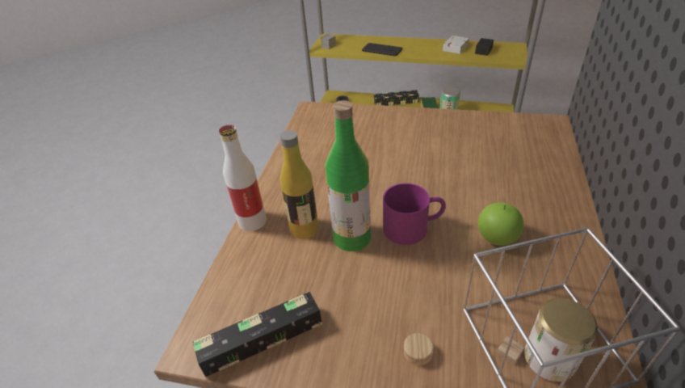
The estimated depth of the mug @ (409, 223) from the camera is 0.84 m.
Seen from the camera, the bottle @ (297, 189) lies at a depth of 0.82 m.
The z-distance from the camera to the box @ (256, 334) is 0.71 m.
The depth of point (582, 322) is 0.61 m.
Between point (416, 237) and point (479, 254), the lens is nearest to point (479, 254).
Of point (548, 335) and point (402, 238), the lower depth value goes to point (548, 335).
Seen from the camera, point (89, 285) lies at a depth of 1.66 m.
